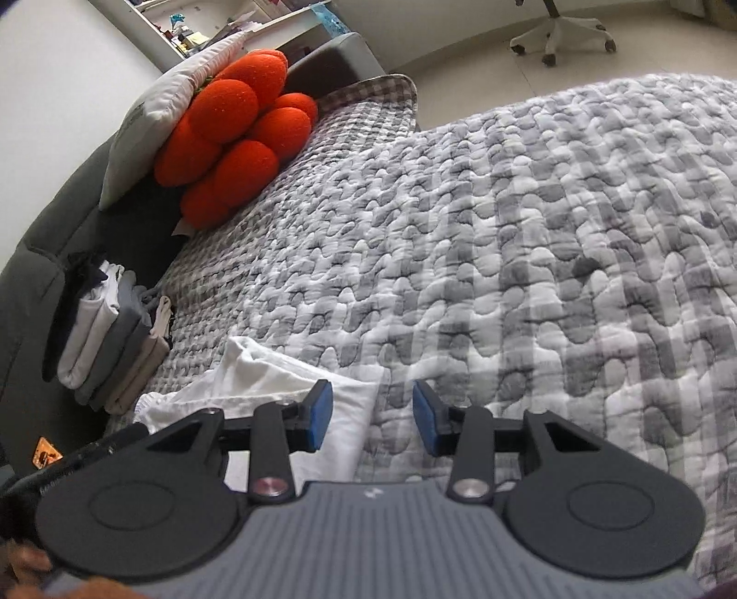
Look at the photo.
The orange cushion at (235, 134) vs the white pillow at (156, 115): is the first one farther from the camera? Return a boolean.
True

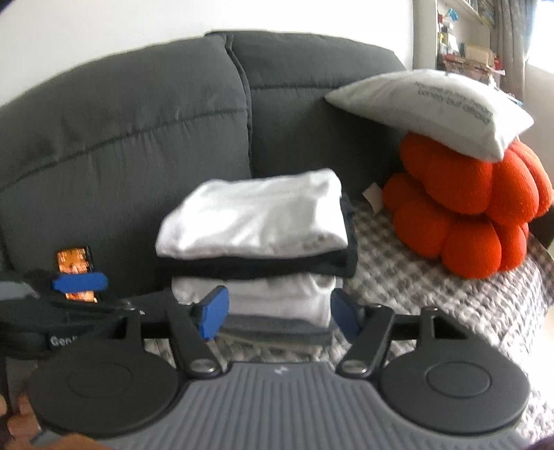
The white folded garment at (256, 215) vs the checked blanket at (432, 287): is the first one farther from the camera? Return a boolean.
False

